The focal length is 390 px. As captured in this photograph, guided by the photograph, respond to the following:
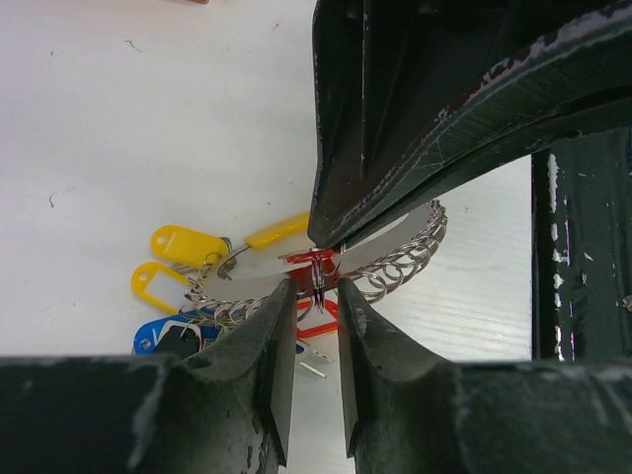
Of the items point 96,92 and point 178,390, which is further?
point 96,92

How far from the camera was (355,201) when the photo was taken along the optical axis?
0.116 metres

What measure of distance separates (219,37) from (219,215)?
154mm

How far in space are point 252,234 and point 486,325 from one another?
15.0cm

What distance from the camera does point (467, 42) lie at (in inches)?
3.25

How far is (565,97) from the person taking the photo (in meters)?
0.069

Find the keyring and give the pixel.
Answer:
(395, 259)

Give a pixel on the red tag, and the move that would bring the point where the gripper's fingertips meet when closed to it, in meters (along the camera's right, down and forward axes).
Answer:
[308,284], offset (-0.003, 0.001, 0.012)

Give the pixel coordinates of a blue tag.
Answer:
(146, 335)

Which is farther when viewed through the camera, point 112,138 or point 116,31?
point 116,31

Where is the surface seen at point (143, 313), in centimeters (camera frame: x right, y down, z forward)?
(-10.1, 4.4, 21.8)

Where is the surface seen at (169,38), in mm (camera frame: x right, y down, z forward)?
(-119, -154, 296)

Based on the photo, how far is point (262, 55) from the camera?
0.294 meters

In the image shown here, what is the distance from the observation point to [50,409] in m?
0.031

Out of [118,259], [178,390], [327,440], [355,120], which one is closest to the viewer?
[178,390]

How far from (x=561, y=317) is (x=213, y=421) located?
244 millimetres

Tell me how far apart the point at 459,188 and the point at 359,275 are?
0.136 metres

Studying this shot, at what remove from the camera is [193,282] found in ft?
0.704

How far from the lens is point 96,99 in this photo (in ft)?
0.890

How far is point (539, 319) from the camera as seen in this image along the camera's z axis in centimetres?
22.9
